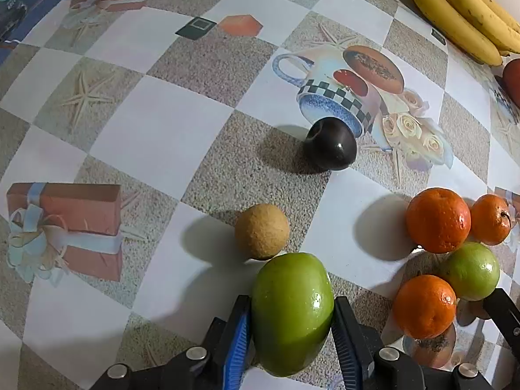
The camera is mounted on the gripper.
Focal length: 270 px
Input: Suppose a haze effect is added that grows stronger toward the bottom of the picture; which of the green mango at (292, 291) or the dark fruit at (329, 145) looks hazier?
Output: The green mango
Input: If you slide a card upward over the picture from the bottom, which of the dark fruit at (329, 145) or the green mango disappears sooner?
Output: The green mango
